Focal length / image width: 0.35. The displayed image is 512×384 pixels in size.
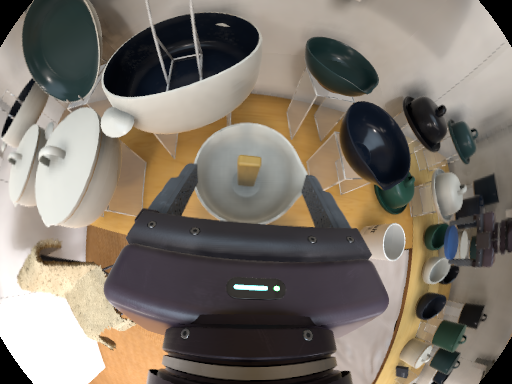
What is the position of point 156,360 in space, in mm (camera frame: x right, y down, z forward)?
(-782, 1324, 774)

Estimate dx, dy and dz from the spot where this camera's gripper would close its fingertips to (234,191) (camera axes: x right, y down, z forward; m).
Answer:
(-0.026, 0.012, 0.088)

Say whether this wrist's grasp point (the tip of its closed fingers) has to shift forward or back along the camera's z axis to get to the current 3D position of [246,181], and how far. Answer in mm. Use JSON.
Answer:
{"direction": "forward", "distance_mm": 64}

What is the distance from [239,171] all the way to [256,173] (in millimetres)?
19

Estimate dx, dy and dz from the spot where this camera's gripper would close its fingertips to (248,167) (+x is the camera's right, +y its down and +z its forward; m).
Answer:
(-0.003, -0.012, 0.014)

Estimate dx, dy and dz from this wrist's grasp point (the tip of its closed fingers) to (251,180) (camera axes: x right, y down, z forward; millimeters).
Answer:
(-1, -1, 58)

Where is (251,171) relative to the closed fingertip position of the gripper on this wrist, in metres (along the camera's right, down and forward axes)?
(0.000, -0.009, 0.025)

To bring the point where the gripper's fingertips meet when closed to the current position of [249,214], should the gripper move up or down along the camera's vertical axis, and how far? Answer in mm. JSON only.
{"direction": "down", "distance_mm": 42}

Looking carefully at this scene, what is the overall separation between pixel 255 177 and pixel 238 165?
0.127 ft

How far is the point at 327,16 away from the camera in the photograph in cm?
18.1

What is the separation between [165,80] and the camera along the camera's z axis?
0.22 meters

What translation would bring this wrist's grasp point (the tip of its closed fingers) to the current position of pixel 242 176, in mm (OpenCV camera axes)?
(-12, -5, 45)

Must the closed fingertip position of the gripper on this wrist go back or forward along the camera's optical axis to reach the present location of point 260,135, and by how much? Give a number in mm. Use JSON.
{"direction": "forward", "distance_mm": 67}

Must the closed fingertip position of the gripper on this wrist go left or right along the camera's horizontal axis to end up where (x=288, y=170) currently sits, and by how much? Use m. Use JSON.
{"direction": "right", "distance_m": 0.048}

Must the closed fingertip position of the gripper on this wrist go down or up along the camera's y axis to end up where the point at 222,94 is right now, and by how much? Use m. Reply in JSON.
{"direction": "up", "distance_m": 0.085}

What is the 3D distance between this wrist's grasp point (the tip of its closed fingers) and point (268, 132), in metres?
0.09

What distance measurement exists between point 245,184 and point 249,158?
73 millimetres

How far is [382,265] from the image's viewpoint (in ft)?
1.63

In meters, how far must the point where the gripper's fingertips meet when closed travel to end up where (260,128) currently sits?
0.09

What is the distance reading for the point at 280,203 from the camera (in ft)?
0.73
